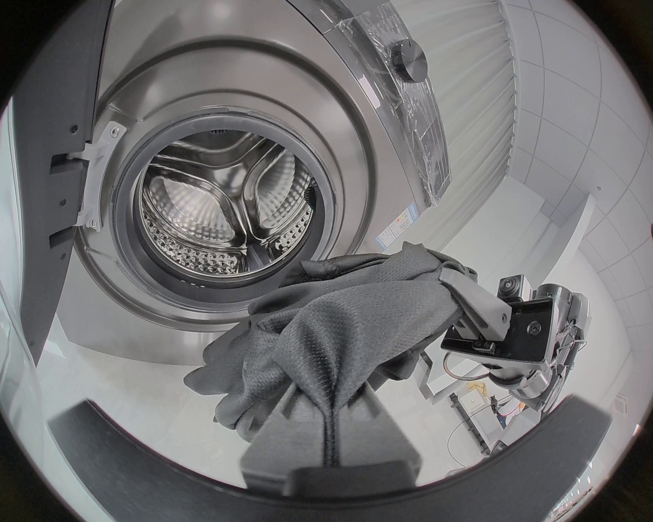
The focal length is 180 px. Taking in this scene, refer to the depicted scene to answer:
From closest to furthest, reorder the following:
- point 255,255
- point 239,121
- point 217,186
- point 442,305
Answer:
point 442,305
point 239,121
point 217,186
point 255,255

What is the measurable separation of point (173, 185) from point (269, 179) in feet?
0.848

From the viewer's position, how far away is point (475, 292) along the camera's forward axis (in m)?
0.095

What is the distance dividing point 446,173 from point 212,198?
0.569 metres

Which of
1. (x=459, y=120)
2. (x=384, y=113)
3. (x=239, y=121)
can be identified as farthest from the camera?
(x=459, y=120)

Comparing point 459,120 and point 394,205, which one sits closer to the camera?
point 394,205

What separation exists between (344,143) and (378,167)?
6.4 cm

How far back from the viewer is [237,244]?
0.543m

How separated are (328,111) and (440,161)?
0.237 meters

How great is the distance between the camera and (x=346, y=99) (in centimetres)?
15.2

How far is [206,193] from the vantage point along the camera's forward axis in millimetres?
396

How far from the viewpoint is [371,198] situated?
27.2 centimetres

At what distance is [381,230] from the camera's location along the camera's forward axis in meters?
0.337

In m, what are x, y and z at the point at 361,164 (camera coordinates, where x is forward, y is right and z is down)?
(0.224, 0.049, -0.133)

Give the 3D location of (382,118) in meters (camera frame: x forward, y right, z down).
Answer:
(0.177, 0.070, -0.177)

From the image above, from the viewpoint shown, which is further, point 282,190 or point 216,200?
point 282,190

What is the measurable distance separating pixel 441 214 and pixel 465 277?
5.782 ft

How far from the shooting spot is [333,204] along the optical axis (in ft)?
0.823

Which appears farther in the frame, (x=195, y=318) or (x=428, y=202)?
(x=428, y=202)

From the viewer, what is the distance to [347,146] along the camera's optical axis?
0.200 meters

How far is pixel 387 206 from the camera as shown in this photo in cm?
29.7

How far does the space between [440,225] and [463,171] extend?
583 mm

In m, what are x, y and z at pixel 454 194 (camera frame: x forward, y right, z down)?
(1.336, 1.172, -0.605)
